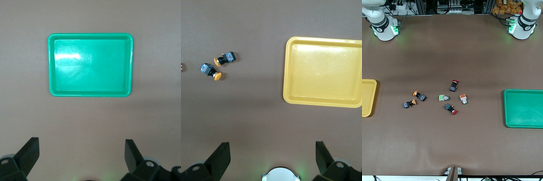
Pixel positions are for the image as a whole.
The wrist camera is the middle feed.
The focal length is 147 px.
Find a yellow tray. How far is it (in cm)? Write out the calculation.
Location: (329, 71)
Opposite edges: (326, 106), (330, 39)
Apparent span = sqrt((330 - 326)^2 + (106 - 39)^2) = 67 px
Actual span ≈ 26.5 cm
Depth = focal length * actual span / apparent span = 147 * 26.5 / 67 = 58.1 cm
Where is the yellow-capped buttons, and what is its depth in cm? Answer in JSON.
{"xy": [210, 70], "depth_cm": 58.7}
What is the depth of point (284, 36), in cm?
56.9
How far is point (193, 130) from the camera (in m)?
0.686
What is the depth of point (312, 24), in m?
0.554
